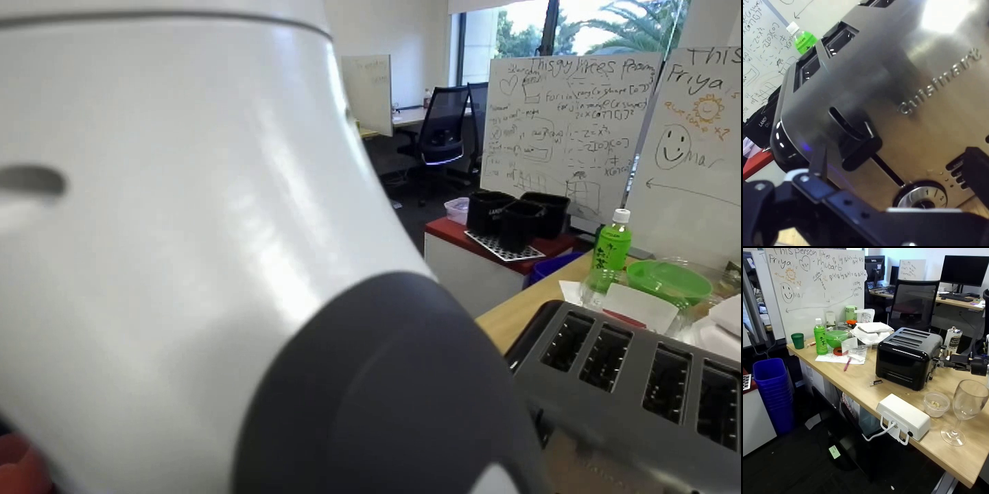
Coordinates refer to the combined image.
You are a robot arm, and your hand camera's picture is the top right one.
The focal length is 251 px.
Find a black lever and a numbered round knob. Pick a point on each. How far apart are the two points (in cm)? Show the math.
Black lever: at (861, 150), depth ≈ 17.7 cm
Numbered round knob: at (920, 195), depth ≈ 21.5 cm
Difference in the image plane ≈ 6.8 cm
Depth difference = 21.5 − 17.7 = 3.8 cm
Total distance = √(difference in the image plane² + depth difference²) = √(6.8² + 3.8²) = 7.8 cm
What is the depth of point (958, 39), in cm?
16.3
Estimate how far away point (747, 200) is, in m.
0.098
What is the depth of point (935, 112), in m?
0.185
